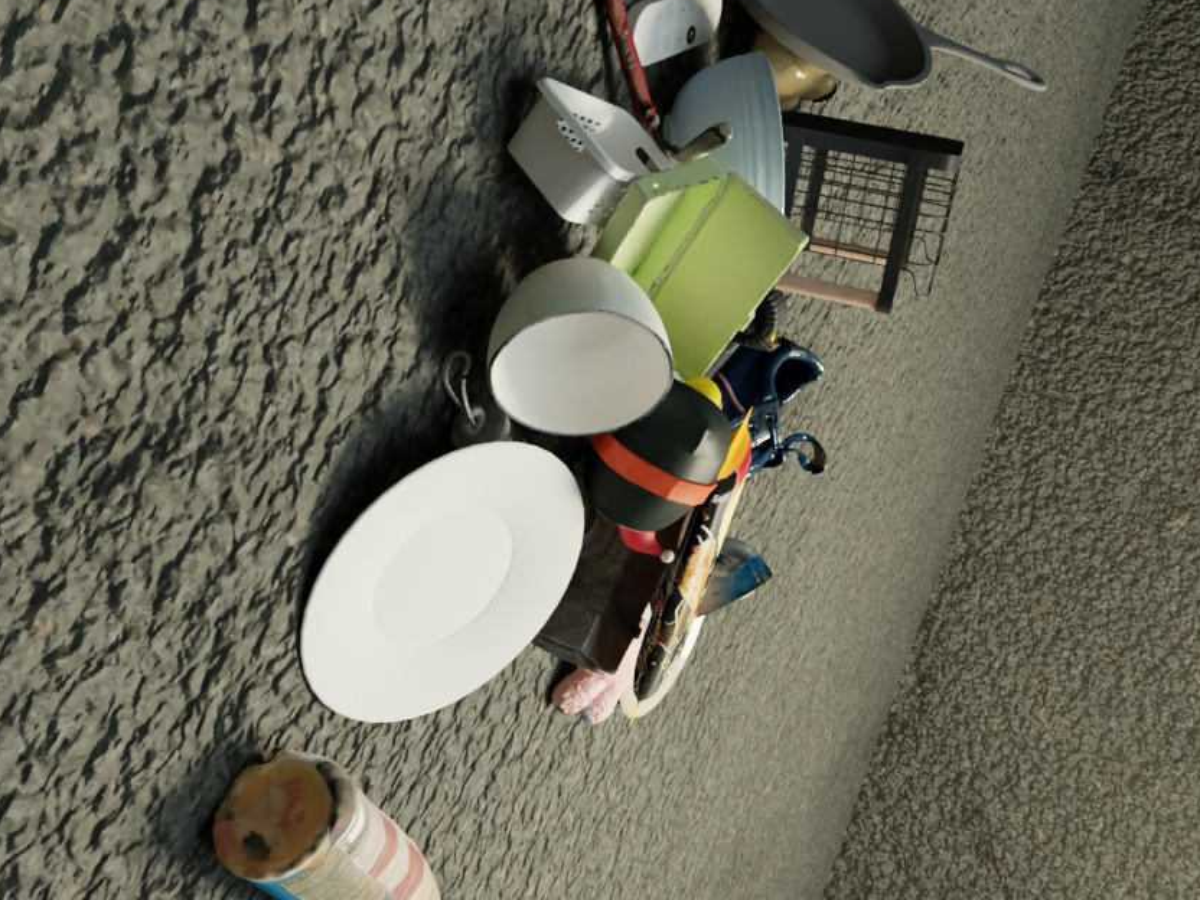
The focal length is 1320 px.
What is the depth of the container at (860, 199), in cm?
115.1
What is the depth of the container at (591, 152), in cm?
83.7
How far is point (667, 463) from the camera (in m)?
0.848
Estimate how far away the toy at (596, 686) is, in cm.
115.6
